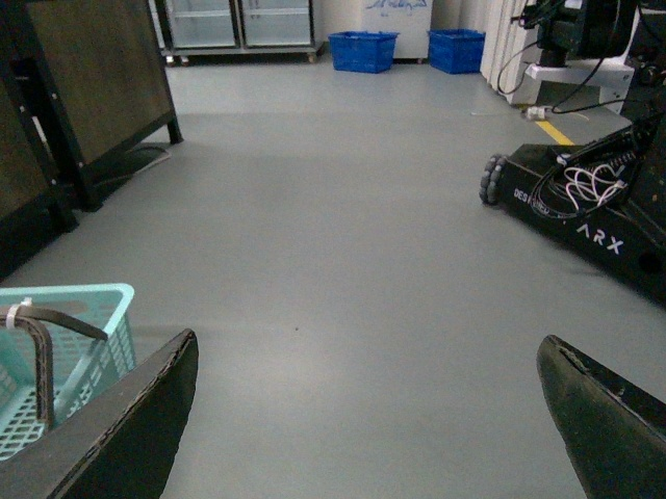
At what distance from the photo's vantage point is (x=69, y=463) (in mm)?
60

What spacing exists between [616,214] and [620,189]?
56 mm

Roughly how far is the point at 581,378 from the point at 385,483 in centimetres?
58.7

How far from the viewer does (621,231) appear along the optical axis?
87.5 cm

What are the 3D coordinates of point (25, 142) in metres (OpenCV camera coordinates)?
(-0.788, -0.286, 1.051)

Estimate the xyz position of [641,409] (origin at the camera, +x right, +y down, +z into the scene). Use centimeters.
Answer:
(5.4, 2.7, 7.2)

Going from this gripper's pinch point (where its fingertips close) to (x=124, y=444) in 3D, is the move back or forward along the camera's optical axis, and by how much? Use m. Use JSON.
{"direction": "back", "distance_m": 0.031}

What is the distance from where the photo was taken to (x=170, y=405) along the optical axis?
0.083m

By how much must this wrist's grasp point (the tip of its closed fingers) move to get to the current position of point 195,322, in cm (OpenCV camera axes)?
(-29.6, 12.1, 76.5)

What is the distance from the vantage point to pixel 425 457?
614mm

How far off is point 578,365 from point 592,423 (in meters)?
0.011

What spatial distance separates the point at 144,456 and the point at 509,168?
1.237 m

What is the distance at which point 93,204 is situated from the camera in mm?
1323

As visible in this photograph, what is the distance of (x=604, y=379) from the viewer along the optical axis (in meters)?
0.081

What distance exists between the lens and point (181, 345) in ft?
0.294

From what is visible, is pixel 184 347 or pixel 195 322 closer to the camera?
pixel 184 347

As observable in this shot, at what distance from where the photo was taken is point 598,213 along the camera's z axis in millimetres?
919

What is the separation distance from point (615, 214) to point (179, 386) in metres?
1.026

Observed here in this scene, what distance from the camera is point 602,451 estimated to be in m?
0.079

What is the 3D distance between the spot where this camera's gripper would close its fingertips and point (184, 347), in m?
0.042

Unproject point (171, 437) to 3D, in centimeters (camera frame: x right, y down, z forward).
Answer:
(-3.4, 3.8, 8.6)
